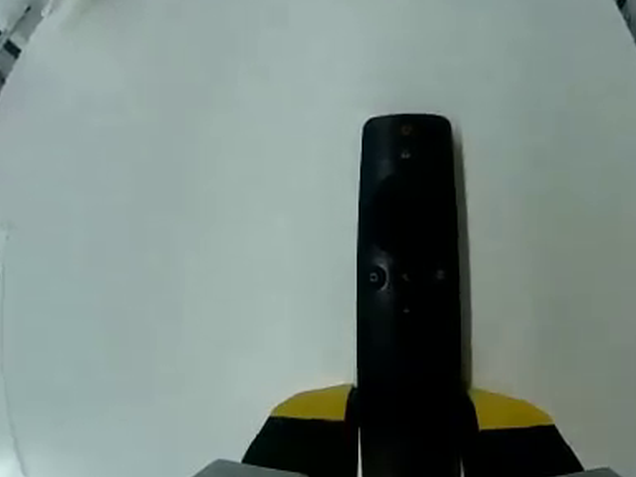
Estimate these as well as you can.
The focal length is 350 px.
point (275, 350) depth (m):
0.148
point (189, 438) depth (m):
0.156
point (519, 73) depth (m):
0.135
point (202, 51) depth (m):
0.215
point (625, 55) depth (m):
0.114
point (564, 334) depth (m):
0.108
